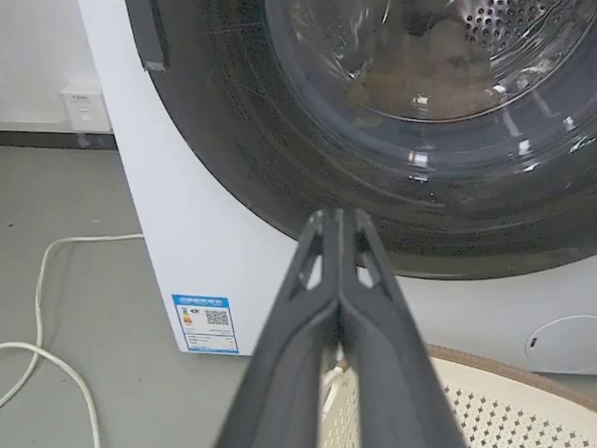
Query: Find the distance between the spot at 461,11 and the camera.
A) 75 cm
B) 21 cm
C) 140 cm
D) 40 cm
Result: D) 40 cm
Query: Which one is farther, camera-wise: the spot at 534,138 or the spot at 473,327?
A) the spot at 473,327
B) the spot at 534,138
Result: A) the spot at 473,327
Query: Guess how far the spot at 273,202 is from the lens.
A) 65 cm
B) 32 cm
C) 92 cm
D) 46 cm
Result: D) 46 cm
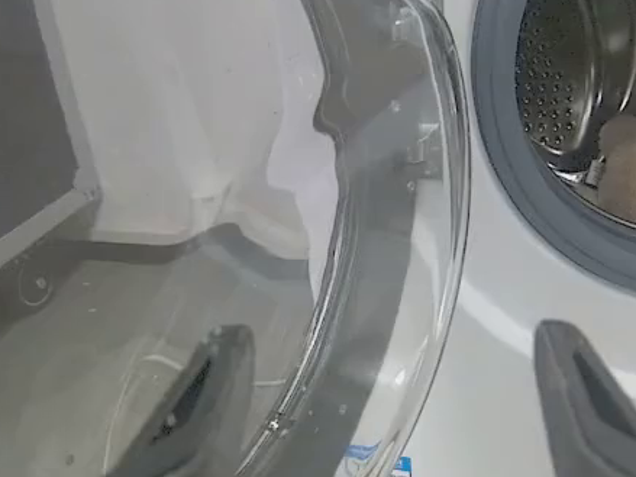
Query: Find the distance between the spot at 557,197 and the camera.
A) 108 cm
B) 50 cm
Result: B) 50 cm
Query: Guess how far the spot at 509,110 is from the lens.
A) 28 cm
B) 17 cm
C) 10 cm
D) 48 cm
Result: D) 48 cm
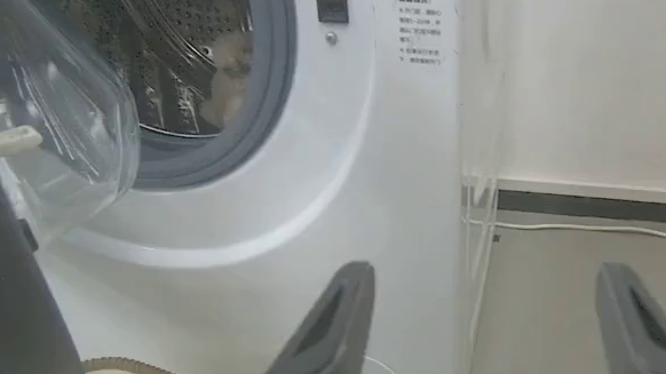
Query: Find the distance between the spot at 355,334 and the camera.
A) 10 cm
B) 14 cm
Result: A) 10 cm
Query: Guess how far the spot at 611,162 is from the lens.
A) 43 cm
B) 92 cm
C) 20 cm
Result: B) 92 cm
